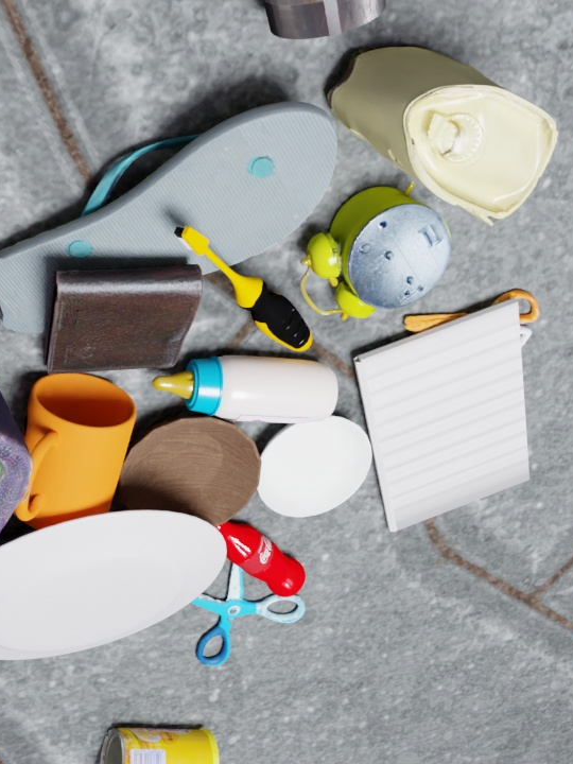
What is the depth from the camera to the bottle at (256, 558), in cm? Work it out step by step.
Edges: (219, 526), (302, 587)
Physical size parallel to the image plane: about 9.1 cm
Apparent size = sqrt((302 - 219)^2 + (587 - 526)^2) = 103 px
Focal length: about 970 px
Depth = focal length * physical size / apparent size = 970 * 9.1 / 103 = 85.7 cm
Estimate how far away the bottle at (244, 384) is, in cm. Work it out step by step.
Edges: (152, 383), (338, 394)
Physical size parallel to the image plane: about 14.4 cm
Apparent size = sqrt((338 - 152)^2 + (394 - 383)^2) = 186 px
Depth = focal length * physical size / apparent size = 970 * 14.4 / 186 = 75.1 cm
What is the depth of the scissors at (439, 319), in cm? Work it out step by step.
Edges: (404, 315), (529, 323)
Physical size parallel to the image plane: about 10.4 cm
Apparent size = sqrt((529 - 404)^2 + (323 - 315)^2) = 125 px
Depth = focal length * physical size / apparent size = 970 * 10.4 / 125 = 80.7 cm
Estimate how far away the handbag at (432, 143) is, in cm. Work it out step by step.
Edges: (347, 72), (537, 183)
Physical size parallel to the image plane: about 14.6 cm
Apparent size = sqrt((537 - 347)^2 + (183 - 72)^2) = 220 px
Depth = focal length * physical size / apparent size = 970 * 14.6 / 220 = 64.4 cm
